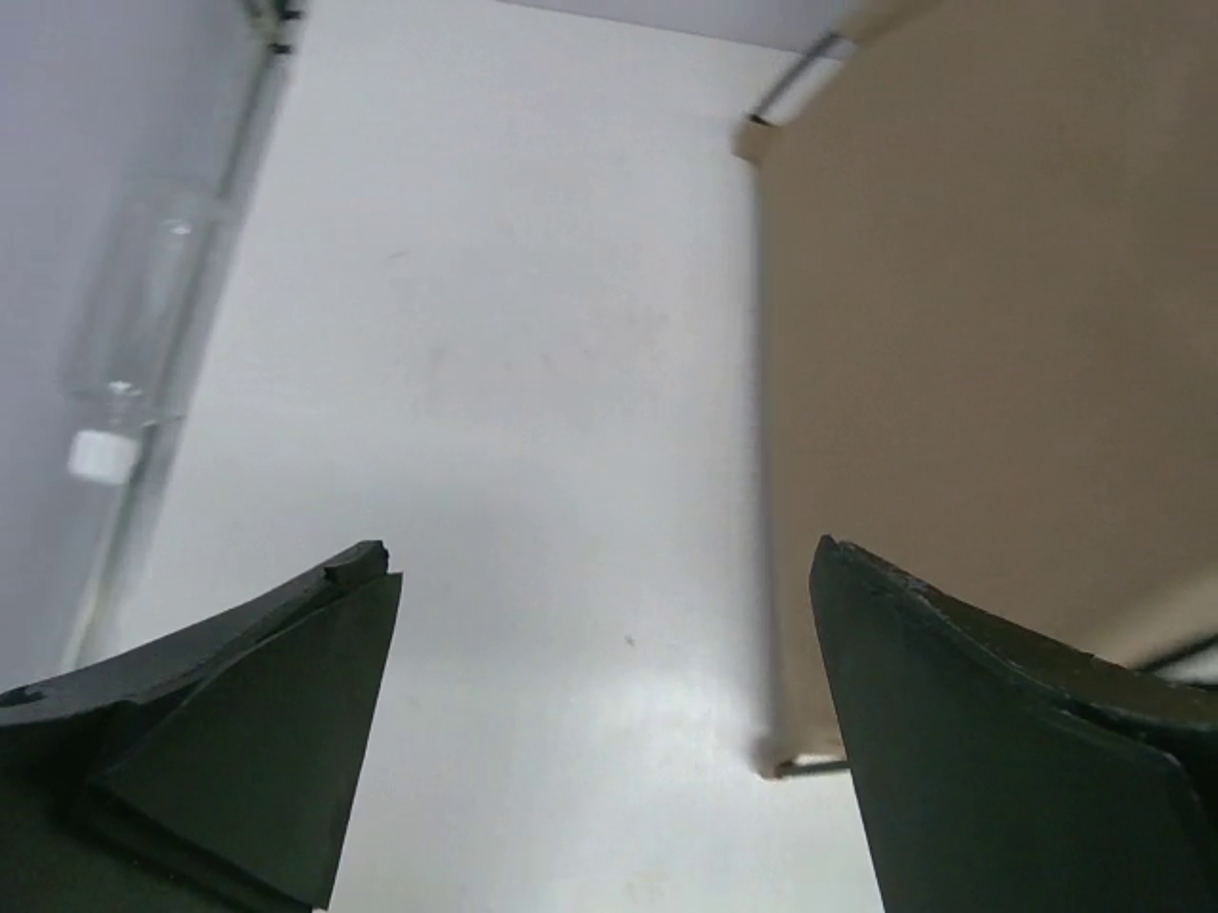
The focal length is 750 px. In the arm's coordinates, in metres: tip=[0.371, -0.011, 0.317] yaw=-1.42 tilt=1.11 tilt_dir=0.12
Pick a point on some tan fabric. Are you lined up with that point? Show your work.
Tan fabric: at (992, 198)
Going straight down, the gripper lands at: (584, 610)
Error right in the image ≈ 0.165 m
Error up in the image ≈ 0.161 m
Image right, in the arm's axes = (cos(yaw), sin(yaw)) = (cos(-1.42), sin(-1.42)) = (0.150, -0.989)
Image up, in the arm's axes = (-sin(yaw), cos(yaw)) = (0.989, 0.150)
Move = error right × image right + error up × image up = 0.165 × (0.150, -0.989) + 0.161 × (0.989, 0.150) = (0.184, -0.139) m
New position = tip + move = (0.371, -0.011) + (0.184, -0.139) = (0.555, -0.150) m
Length of the move = √(0.184² + (-0.139)²) = 0.231 m
Lined up (within 0.02 m)? 0.231 ≥ 0.02, so no
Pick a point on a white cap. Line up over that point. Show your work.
White cap: at (103, 457)
Going straight down, the gripper lands at: (584, 610)
Error right in the image ≈ -0.278 m
Error up in the image ≈ 0.084 m
Image right, in the arm's axes = (cos(yaw), sin(yaw)) = (cos(-1.42), sin(-1.42)) = (0.150, -0.989)
Image up, in the arm's axes = (-sin(yaw), cos(yaw)) = (0.989, 0.150)
Move = error right × image right + error up × image up = -0.278 × (0.150, -0.989) + 0.084 × (0.989, 0.150) = (0.041, 0.288) m
New position = tip + move = (0.371, -0.011) + (0.041, 0.288) = (0.412, 0.277) m
Length of the move = √(0.041² + 0.288²) = 0.291 m
Lined up already (within 0.02 m)? 0.291 ≥ 0.02, so no
